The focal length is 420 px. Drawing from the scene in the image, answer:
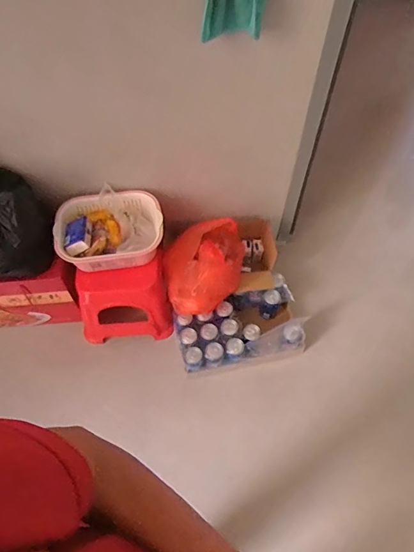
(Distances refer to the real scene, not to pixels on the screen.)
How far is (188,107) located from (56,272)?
2.218 ft

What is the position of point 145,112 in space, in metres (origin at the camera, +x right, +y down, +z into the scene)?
(-0.199, -0.531, 1.368)

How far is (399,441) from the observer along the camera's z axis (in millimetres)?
1250

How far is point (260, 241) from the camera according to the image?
1.508 metres

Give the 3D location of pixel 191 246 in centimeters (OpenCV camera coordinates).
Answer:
(-4.7, -8.9, 125.6)

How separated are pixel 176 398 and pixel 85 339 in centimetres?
36.6

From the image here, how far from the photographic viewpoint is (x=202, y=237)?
1248 mm

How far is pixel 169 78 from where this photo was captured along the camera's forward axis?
4.443 ft

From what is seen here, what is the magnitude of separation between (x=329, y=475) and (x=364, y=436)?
0.160m

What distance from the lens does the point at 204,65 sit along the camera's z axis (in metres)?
1.316

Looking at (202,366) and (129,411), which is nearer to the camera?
(202,366)

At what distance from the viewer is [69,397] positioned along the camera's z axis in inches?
59.49

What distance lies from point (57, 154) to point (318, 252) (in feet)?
3.180

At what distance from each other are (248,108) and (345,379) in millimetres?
961

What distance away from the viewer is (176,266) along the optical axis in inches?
50.47

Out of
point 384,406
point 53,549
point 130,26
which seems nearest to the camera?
point 53,549

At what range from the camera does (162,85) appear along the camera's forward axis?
1329 millimetres

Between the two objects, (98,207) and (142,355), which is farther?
(142,355)

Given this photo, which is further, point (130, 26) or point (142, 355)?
point (142, 355)

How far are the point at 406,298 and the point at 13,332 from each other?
60.94 inches

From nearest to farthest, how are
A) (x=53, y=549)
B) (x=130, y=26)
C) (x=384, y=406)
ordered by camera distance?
(x=53, y=549) < (x=130, y=26) < (x=384, y=406)

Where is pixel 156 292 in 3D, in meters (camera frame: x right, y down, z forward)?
(-0.155, 0.052, 1.299)

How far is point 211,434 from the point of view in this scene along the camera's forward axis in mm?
1325
